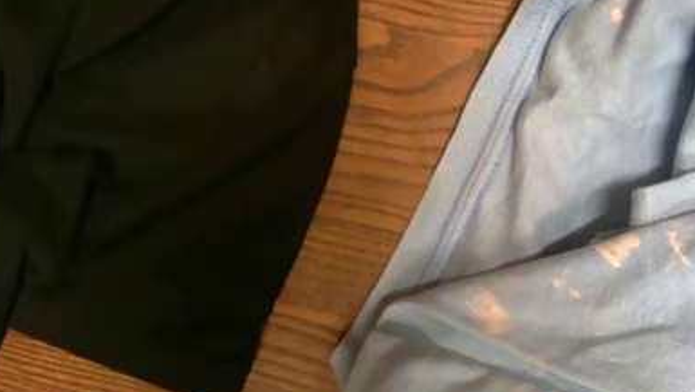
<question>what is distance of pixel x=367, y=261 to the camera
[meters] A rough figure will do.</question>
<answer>0.25 m</answer>
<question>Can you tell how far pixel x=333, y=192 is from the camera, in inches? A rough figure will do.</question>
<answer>10 in</answer>
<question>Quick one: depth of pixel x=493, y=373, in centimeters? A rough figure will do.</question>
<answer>21 cm</answer>
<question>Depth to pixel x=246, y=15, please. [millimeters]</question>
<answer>245 mm</answer>
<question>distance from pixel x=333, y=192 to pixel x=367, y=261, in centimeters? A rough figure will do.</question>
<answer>3 cm</answer>
